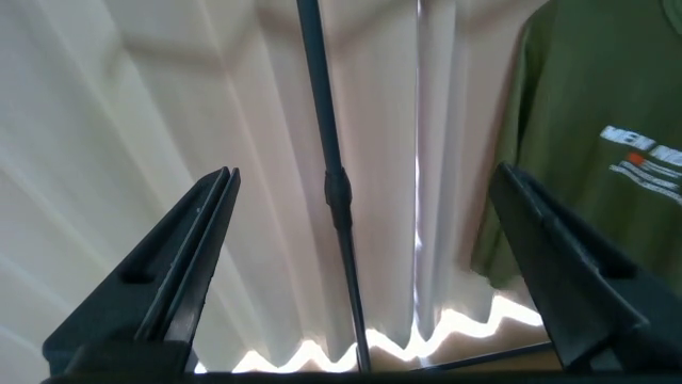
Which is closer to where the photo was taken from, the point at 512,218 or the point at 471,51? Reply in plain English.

The point at 512,218 is nearer.

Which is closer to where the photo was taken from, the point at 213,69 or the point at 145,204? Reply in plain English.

The point at 213,69 is nearer.

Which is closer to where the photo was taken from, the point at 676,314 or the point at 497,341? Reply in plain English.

The point at 676,314 is nearer.

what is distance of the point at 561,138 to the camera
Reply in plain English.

20.0 inches, roughly.

